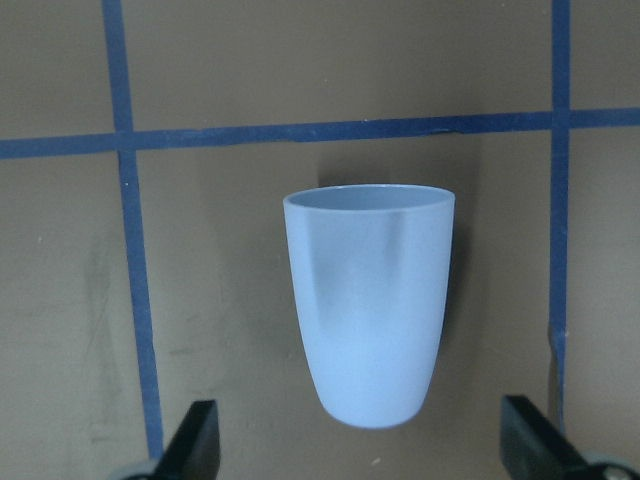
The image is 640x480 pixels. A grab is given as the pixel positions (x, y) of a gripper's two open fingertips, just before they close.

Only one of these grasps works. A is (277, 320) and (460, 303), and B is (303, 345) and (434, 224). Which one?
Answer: A

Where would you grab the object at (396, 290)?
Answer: [[274, 314], [461, 306]]

